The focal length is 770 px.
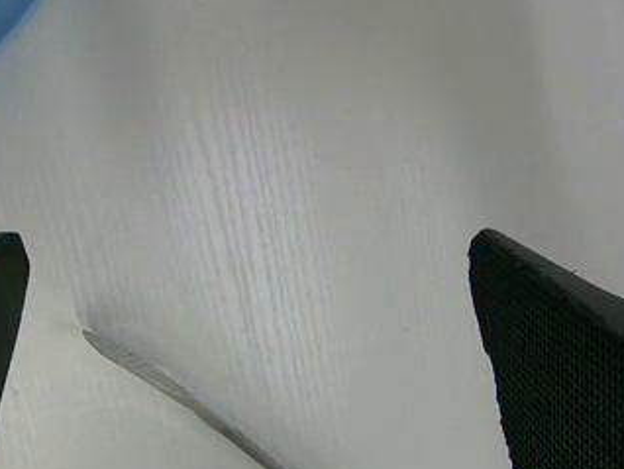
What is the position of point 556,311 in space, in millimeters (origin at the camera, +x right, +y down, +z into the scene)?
(34, 10, 113)

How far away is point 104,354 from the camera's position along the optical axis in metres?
0.338

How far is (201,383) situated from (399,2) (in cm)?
21.2

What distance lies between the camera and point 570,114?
44.5 centimetres

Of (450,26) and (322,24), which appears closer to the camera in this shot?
(322,24)

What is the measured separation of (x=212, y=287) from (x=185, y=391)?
1.93 inches

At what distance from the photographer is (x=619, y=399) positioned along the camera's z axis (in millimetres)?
95

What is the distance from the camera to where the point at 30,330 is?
323 millimetres

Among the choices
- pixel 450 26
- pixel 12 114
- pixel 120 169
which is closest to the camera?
pixel 12 114

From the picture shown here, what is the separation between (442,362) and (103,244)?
0.194 m

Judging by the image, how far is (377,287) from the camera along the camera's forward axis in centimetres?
39.9

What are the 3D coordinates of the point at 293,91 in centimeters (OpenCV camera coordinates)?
(-0.9, -6.9, 36.5)

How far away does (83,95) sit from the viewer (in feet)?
1.050

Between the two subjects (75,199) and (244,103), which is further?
(244,103)

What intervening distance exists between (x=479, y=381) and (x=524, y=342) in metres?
0.322

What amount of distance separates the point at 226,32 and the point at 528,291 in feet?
0.840

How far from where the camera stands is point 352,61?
0.378 metres

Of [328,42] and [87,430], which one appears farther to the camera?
[328,42]

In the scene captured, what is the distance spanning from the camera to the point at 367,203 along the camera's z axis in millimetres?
391

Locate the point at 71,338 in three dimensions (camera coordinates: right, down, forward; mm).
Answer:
(-105, 45, 331)

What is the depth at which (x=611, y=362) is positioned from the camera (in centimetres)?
9.6

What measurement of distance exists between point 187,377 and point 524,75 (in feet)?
0.795

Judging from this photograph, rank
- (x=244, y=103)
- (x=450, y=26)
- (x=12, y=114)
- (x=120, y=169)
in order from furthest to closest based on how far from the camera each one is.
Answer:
(x=450, y=26)
(x=244, y=103)
(x=120, y=169)
(x=12, y=114)
